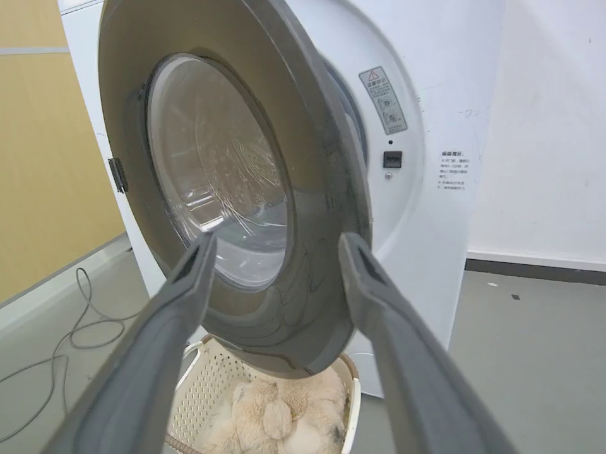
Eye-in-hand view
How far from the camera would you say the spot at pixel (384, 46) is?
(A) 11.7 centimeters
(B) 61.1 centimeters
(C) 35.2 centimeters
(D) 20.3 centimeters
C

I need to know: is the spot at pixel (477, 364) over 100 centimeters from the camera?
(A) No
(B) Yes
A

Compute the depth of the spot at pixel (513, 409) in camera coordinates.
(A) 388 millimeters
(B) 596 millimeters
B

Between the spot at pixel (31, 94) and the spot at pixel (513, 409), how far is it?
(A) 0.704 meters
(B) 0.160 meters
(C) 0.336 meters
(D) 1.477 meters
D

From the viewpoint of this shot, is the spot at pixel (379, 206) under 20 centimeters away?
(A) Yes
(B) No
B

